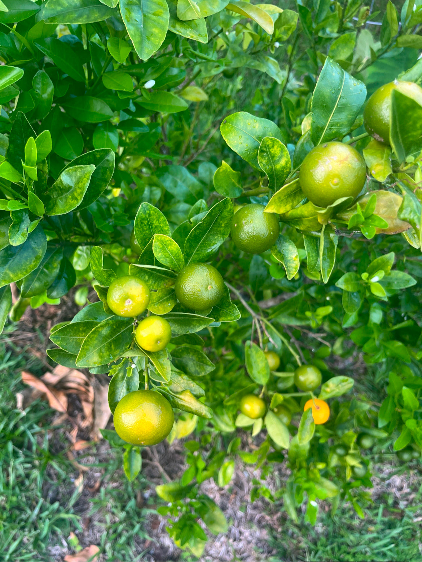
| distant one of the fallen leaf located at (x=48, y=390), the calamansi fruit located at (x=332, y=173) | The fallen leaf |
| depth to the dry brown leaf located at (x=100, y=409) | 72 centimeters |
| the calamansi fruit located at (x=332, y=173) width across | 4 centimeters |
